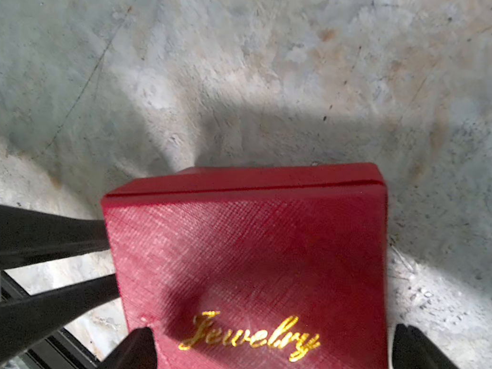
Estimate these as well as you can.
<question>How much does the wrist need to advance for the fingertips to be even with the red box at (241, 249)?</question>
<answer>Roughly 0.007 metres.</answer>
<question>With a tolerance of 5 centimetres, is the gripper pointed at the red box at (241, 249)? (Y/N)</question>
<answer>Y.</answer>
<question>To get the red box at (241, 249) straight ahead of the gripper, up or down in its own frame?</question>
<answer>Up.</answer>
